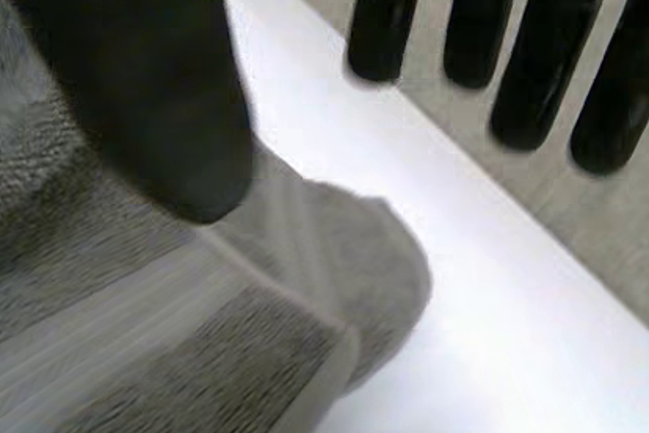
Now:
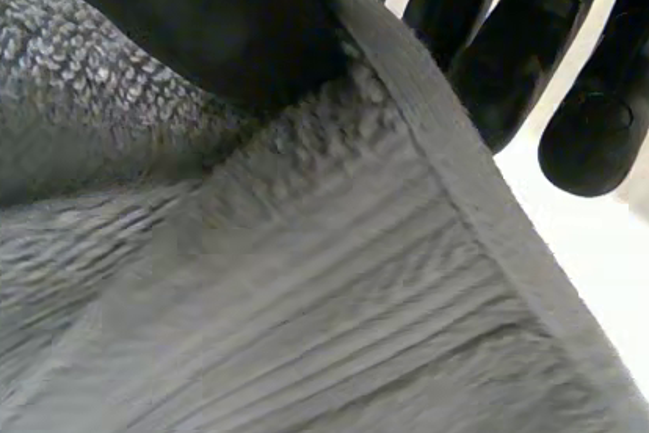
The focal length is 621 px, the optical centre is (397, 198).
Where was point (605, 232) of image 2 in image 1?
[517, 242]
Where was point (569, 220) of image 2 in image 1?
[487, 227]
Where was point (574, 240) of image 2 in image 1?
[489, 246]
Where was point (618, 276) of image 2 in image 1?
[524, 282]
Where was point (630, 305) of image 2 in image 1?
[532, 308]
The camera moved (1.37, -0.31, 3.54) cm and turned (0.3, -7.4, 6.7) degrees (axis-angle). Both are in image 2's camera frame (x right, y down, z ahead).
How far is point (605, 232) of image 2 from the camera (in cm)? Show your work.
In image 1: (517, 242)
Lens distortion: small
Corrected for the turn = (517, 242) rotated by (-0.3, 7.4, -6.7) degrees = (607, 227)
Shift in y = 227 − 232 = -5 px, too small to triangulate
Estimated depth ≈ 54.0 cm
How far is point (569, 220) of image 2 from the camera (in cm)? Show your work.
In image 1: (487, 227)
Lens distortion: small
Corrected for the turn = (487, 227) rotated by (-0.3, 7.4, -6.7) degrees = (574, 215)
Shift in x = 574 − 569 = 5 px, too small to triangulate
Estimated depth ≈ 53.0 cm
